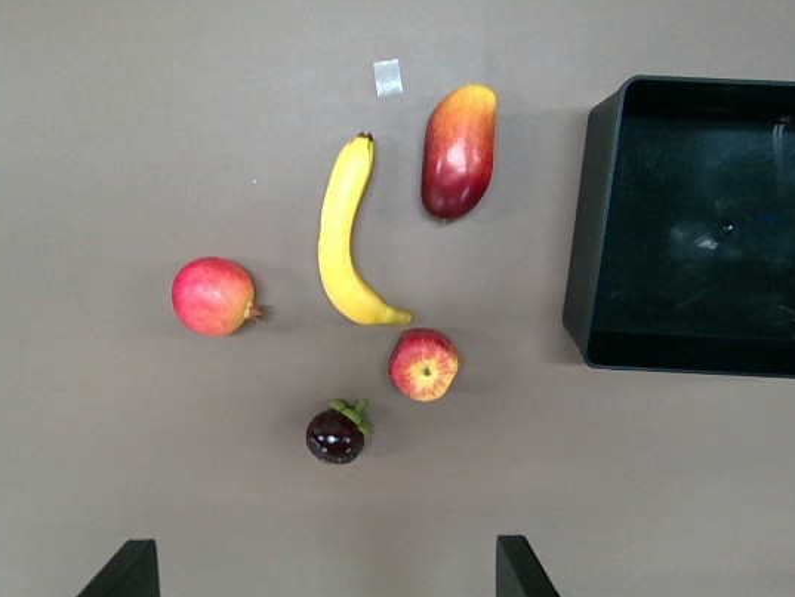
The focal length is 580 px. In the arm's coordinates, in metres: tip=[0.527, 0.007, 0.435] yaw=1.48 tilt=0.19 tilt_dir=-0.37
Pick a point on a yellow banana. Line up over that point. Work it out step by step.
Yellow banana: at (345, 239)
Going straight down, the gripper lands at: (378, 279)
Gap right in the picture ≈ -0.029 m
Gap up in the picture ≈ 0.046 m
Picture right, in the arm's axes = (cos(yaw), sin(yaw)) = (cos(1.48), sin(1.48)) = (0.091, 0.996)
Picture up, in the arm's axes = (-sin(yaw), cos(yaw)) = (-0.996, 0.091)
Move = gap right · picture right + gap up · picture up = -0.029 · (0.091, 0.996) + 0.046 · (-0.996, 0.091) = (-0.048, -0.025) m
New position = tip + move = (0.527, 0.007) + (-0.048, -0.025) = (0.479, -0.018) m
Length of the move = √((-0.048)² + (-0.025)²) = 0.054 m
Lined up before moving (within 0.02 m)? 0.054 ≥ 0.02, so no
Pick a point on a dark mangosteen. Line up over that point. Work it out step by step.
Dark mangosteen: at (335, 433)
Going straight down, the gripper lands at: (378, 279)
Gap right in the picture ≈ -0.044 m
Gap up in the picture ≈ -0.145 m
Picture right, in the arm's axes = (cos(yaw), sin(yaw)) = (cos(1.48), sin(1.48)) = (0.091, 0.996)
Picture up, in the arm's axes = (-sin(yaw), cos(yaw)) = (-0.996, 0.091)
Move = gap right · picture right + gap up · picture up = -0.044 · (0.091, 0.996) + (-0.145) · (-0.996, 0.091) = (0.140, -0.057) m
New position = tip + move = (0.527, 0.007) + (0.140, -0.057) = (0.667, -0.050) m
Length of the move = √(0.140² + (-0.057)²) = 0.151 m
Lined up before moving (within 0.02 m)? 0.151 ≥ 0.02, so no
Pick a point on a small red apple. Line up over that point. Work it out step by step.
Small red apple: at (424, 365)
Going straight down, the gripper lands at: (378, 279)
Gap right in the picture ≈ 0.044 m
Gap up in the picture ≈ -0.071 m
Picture right, in the arm's axes = (cos(yaw), sin(yaw)) = (cos(1.48), sin(1.48)) = (0.091, 0.996)
Picture up, in the arm's axes = (-sin(yaw), cos(yaw)) = (-0.996, 0.091)
Move = gap right · picture right + gap up · picture up = 0.044 · (0.091, 0.996) + (-0.071) · (-0.996, 0.091) = (0.075, 0.037) m
New position = tip + move = (0.527, 0.007) + (0.075, 0.037) = (0.602, 0.044) m
Length of the move = √(0.075² + 0.037²) = 0.084 m
Lined up before moving (within 0.02 m)? 0.084 ≥ 0.02, so no
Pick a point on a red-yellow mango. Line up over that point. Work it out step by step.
Red-yellow mango: at (459, 151)
Going straight down, the gripper lands at: (378, 279)
Gap right in the picture ≈ 0.075 m
Gap up in the picture ≈ 0.122 m
Picture right, in the arm's axes = (cos(yaw), sin(yaw)) = (cos(1.48), sin(1.48)) = (0.091, 0.996)
Picture up, in the arm's axes = (-sin(yaw), cos(yaw)) = (-0.996, 0.091)
Move = gap right · picture right + gap up · picture up = 0.075 · (0.091, 0.996) + 0.122 · (-0.996, 0.091) = (-0.115, 0.086) m
New position = tip + move = (0.527, 0.007) + (-0.115, 0.086) = (0.412, 0.093) m
Length of the move = √((-0.115)² + 0.086²) = 0.144 m
Lined up before moving (within 0.02 m)? 0.144 ≥ 0.02, so no
